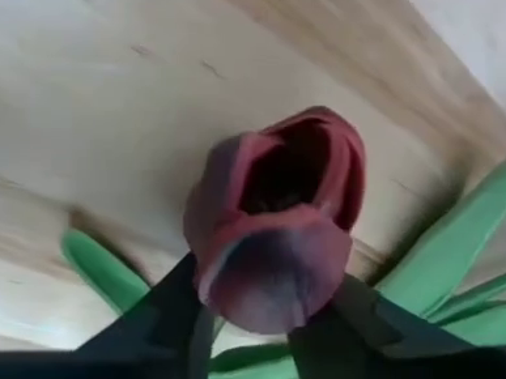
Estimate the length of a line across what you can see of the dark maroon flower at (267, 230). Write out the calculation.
Real size ~ 3.9 cm
Endpoints: (245, 328), (294, 117)
Size in the image = sqrt((294 - 245)**2 + (328 - 117)**2) = 217 px
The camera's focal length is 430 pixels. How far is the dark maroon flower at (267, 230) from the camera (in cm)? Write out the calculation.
Depth = focal length * real size / size in the image = 430 * 3.9 / 217 = 7.7 cm
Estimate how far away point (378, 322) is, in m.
0.066
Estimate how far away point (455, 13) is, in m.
0.071
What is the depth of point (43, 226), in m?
0.094
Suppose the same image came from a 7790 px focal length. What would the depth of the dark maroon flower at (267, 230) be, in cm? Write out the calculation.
Depth = focal length * real size / size in the image = 7790 * 3.9 / 217 = 140.0 cm
